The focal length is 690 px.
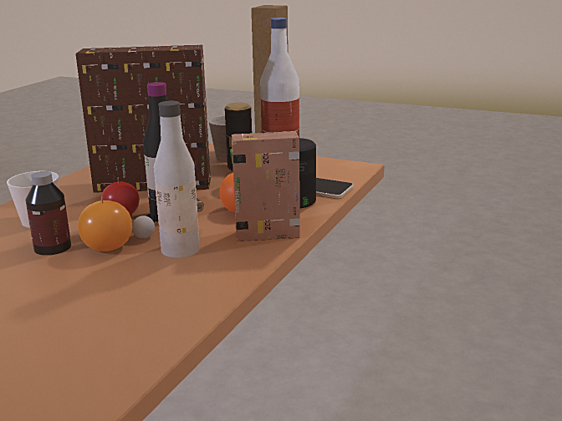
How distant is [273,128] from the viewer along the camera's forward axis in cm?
133.9

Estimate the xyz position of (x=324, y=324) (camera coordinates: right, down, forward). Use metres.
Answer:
(0.163, 0.427, 2.574)

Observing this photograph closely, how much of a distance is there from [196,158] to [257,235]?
0.890ft

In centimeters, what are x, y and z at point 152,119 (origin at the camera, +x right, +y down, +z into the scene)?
(-20.9, -14.8, 111.0)

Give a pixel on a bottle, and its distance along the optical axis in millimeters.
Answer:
(279,85), 1305 millimeters

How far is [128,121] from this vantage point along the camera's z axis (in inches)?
49.32

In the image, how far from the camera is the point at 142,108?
1.244m

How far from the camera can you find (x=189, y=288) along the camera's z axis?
3.096ft

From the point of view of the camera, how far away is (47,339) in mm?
828

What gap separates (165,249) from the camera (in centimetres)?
103.7

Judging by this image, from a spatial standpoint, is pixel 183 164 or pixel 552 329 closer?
pixel 183 164

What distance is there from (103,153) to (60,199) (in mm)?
256

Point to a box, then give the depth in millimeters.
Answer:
[127, 108], 1243 millimeters

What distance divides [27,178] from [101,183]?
0.507ft

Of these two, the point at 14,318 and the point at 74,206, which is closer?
the point at 14,318

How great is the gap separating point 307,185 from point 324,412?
1.129 meters

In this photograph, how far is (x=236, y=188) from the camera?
3.447ft

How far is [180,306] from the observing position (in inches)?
35.42

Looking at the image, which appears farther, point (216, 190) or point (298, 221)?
point (216, 190)
